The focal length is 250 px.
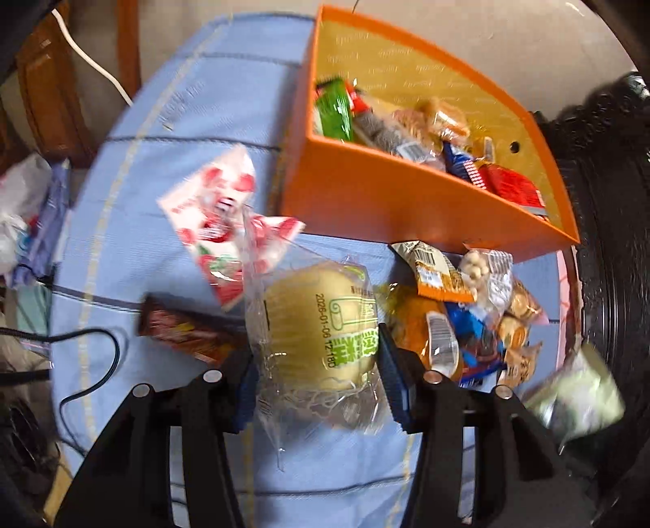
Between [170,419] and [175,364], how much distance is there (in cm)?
11.1

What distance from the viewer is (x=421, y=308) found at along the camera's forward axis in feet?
0.554

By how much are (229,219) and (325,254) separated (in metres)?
0.083

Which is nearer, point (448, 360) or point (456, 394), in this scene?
point (456, 394)

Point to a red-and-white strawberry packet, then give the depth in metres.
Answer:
(220, 227), 0.175 metres

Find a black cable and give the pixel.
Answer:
(117, 351)

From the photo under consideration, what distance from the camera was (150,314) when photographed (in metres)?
0.148

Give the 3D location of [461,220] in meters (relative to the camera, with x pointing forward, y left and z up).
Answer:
(0.162, -0.104, 0.036)

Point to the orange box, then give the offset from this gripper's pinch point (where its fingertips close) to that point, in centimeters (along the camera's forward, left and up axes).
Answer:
[386,211], offset (3.0, -4.4, 7.3)

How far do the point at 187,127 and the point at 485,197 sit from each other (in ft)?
0.874

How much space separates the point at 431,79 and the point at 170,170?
0.315 meters

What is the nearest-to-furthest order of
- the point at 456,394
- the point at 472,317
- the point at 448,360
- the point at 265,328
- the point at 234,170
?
1. the point at 456,394
2. the point at 265,328
3. the point at 448,360
4. the point at 234,170
5. the point at 472,317

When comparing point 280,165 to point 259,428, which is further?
point 280,165

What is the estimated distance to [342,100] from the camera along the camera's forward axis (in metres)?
0.187

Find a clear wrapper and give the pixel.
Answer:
[321,329]

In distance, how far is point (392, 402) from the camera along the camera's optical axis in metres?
0.080

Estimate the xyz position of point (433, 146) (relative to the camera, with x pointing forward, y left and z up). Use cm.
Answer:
(23.5, -12.6, 13.6)

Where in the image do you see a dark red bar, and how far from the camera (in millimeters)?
(183,333), 152 millimeters

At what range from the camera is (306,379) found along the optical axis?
10.0 centimetres

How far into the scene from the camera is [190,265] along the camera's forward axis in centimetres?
17.5

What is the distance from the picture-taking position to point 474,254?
0.672 ft

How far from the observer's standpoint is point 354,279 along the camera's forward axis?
108 millimetres
